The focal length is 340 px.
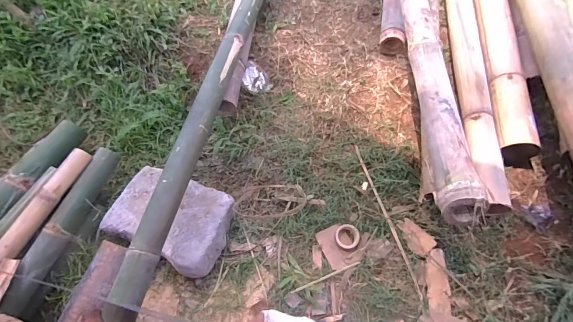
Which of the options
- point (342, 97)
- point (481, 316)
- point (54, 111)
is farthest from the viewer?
point (54, 111)

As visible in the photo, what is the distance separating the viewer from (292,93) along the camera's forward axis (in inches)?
36.89

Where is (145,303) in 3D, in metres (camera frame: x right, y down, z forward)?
(-0.306, 0.311, 0.742)

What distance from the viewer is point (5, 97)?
103.6 cm

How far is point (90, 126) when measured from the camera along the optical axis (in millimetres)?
1001

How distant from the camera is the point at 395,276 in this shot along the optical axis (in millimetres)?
764

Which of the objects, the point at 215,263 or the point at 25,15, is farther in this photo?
the point at 25,15

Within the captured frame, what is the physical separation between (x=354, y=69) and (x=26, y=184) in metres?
0.859

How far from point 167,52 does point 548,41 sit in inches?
38.72

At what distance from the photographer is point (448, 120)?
54.9 centimetres

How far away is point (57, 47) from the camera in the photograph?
1.069 m

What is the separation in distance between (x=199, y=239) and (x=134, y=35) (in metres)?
0.699

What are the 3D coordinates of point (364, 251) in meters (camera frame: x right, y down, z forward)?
(0.180, 0.208, 0.784)

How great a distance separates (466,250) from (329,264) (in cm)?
30.4

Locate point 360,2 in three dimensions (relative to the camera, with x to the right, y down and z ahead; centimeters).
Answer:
(23.1, -49.8, 106.9)

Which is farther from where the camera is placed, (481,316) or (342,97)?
(342,97)

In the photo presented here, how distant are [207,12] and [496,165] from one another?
92.4cm

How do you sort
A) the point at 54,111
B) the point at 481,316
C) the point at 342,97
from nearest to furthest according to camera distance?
1. the point at 481,316
2. the point at 342,97
3. the point at 54,111

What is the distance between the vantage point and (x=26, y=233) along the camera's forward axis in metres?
0.713

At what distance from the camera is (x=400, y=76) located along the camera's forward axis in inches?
35.89

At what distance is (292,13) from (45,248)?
0.891 meters

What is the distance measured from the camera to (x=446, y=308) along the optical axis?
723 mm

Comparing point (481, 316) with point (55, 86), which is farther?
point (55, 86)
